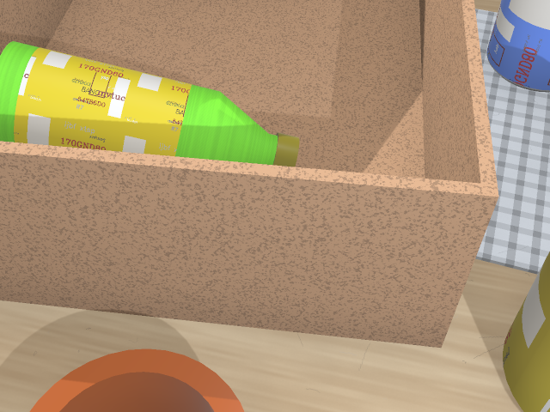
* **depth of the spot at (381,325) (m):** 0.343
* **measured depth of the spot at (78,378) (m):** 0.290
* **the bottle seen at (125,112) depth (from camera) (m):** 0.370
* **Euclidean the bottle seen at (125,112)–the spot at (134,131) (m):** 0.012
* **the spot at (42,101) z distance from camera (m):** 0.364
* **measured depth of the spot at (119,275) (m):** 0.338
